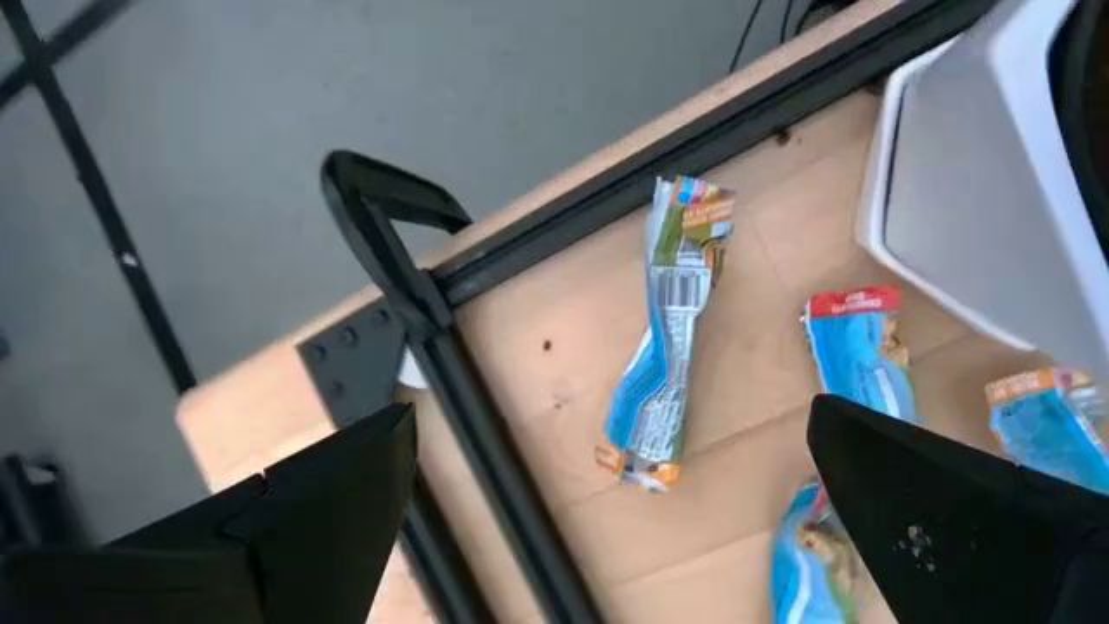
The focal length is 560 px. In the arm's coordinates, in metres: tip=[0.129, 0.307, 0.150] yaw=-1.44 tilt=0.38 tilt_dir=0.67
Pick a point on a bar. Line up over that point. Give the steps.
Bar: pixel (667, 330)
Spot straight below the gripper: (649, 353)
Offset right in the picture ≈ 0.009 m
Offset up in the picture ≈ 0.012 m
Picture right, in the arm's axes = (cos(yaw), sin(yaw)) = (cos(-1.44), sin(-1.44)) = (0.130, -0.991)
Picture up, in the arm's axes = (-sin(yaw), cos(yaw)) = (0.991, 0.130)
Move = offset right × picture right + offset up × picture up = 0.009 × (0.130, -0.991) + 0.012 × (0.991, 0.130) = (0.013, -0.007) m
New position = tip + move = (0.129, 0.307) + (0.013, -0.007) = (0.142, 0.300) m
Distance to move = √(0.013² + (-0.007)²) = 0.015 m
Lined up before moving (within 0.02 m)? 0.015 < 0.02, so yes
